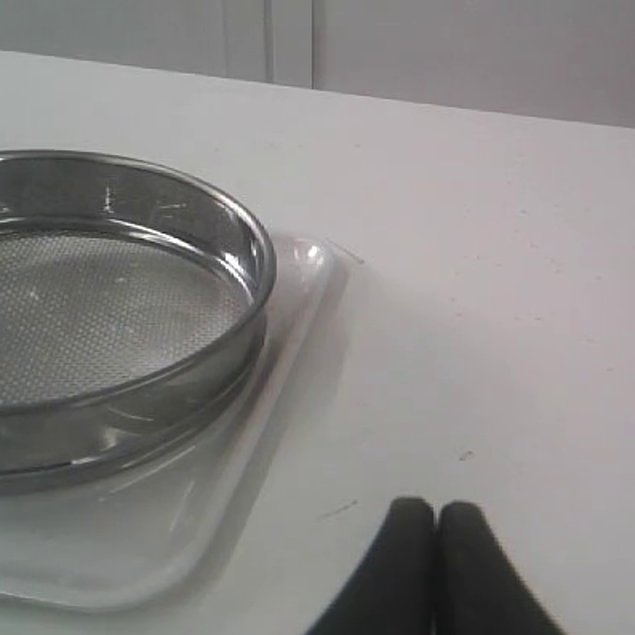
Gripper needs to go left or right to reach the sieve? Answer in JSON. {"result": "left"}
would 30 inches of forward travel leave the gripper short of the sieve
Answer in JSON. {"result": false}
